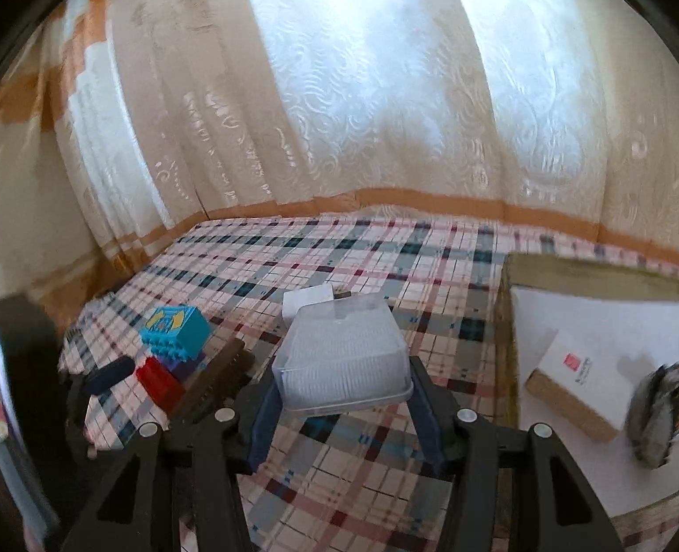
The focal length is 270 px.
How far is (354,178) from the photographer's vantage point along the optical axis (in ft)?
1.28

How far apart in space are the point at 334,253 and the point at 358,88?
23.5 cm

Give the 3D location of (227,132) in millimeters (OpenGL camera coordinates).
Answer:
(-199, 259, -405)

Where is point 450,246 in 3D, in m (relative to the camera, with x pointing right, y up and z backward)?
(0.130, 0.036, -0.298)

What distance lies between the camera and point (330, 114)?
326 millimetres

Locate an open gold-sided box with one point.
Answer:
(592, 275)

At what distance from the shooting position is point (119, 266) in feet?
2.93

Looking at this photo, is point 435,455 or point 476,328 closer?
point 435,455

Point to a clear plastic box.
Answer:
[343, 355]

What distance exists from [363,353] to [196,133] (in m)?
0.54

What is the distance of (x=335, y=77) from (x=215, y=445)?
39.5 cm

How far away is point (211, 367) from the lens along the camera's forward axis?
191mm

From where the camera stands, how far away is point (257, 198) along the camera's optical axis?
48.2 centimetres

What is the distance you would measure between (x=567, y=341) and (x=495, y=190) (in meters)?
0.23

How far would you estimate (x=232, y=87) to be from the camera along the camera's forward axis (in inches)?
13.18

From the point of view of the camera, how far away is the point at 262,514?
11.3 cm

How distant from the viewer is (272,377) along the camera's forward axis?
100 mm

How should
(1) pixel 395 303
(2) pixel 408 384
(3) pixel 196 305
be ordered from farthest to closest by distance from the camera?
(3) pixel 196 305 → (1) pixel 395 303 → (2) pixel 408 384

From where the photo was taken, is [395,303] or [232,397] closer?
[232,397]

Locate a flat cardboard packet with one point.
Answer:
[574, 381]

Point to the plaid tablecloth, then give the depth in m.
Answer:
(341, 469), 0.134 m
